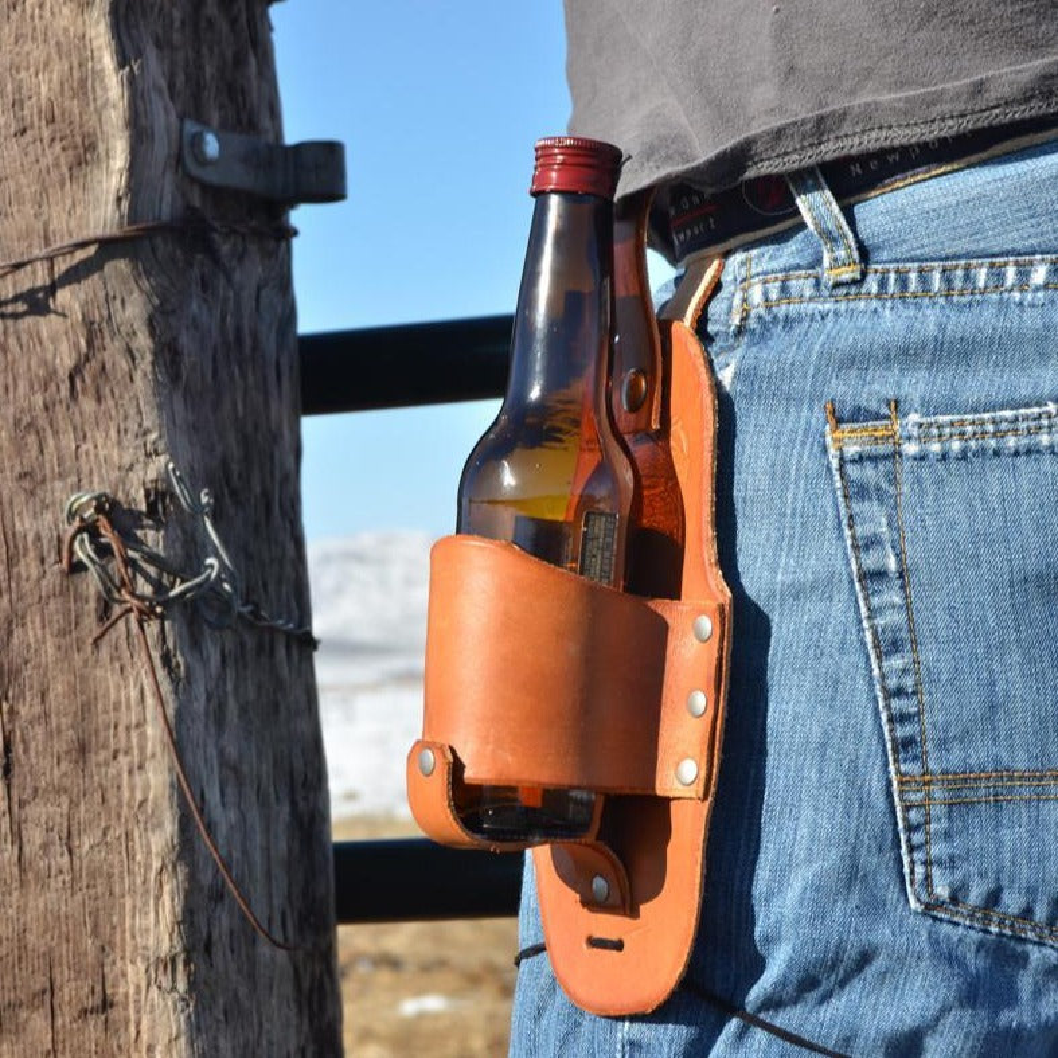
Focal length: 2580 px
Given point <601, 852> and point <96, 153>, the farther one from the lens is point <96, 153>.
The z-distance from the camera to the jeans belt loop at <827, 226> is 34.0 inches.
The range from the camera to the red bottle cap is 34.8 inches.
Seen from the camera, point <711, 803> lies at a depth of 34.0 inches.
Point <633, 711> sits 34.6 inches from the camera.
